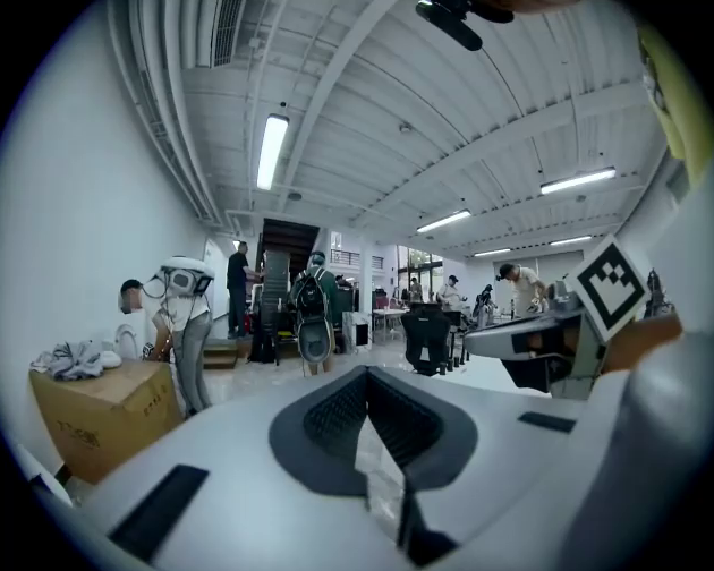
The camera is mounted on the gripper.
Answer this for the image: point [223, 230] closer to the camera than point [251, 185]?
no
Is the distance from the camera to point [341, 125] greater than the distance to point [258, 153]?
no
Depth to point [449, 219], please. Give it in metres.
Point [449, 219] sits about 2.68 m away.
